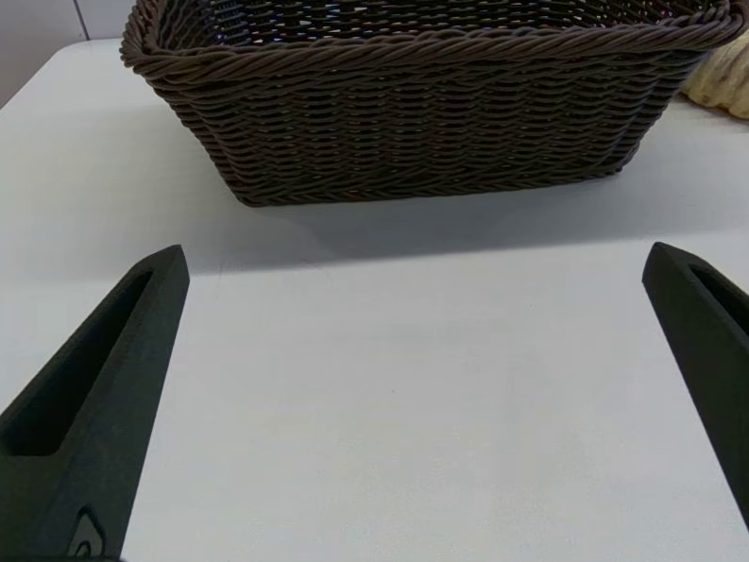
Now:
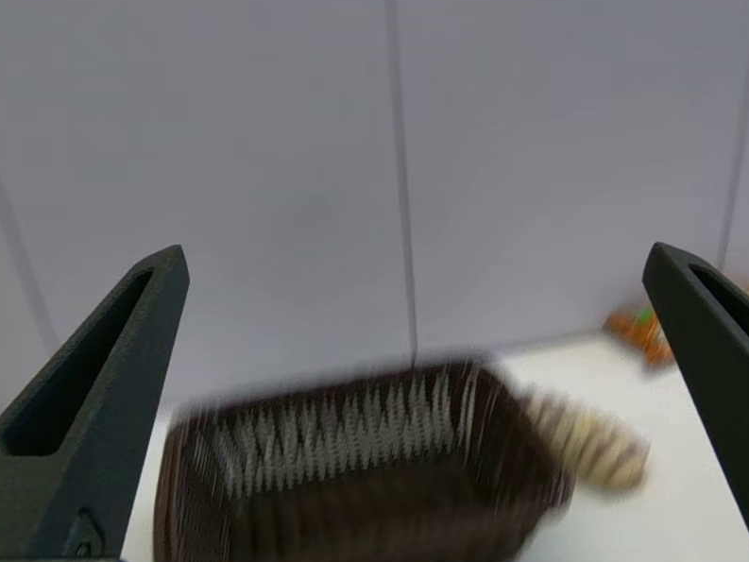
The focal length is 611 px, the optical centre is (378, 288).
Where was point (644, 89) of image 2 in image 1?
out of view
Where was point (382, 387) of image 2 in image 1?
out of view
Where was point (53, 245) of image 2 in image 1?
out of view
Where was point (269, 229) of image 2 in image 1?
out of view
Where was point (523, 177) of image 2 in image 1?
out of view
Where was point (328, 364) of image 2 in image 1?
out of view
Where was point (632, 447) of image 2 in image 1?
out of view
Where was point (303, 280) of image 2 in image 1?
out of view
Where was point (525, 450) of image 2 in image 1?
[670, 0]
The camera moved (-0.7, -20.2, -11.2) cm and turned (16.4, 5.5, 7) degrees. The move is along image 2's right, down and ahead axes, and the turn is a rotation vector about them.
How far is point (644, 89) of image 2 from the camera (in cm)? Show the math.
Match in image 1: out of view, so can't triangulate
Depth: about 65.8 cm
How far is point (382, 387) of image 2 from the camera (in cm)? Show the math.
Match in image 1: out of view, so can't triangulate
Depth: about 56.5 cm
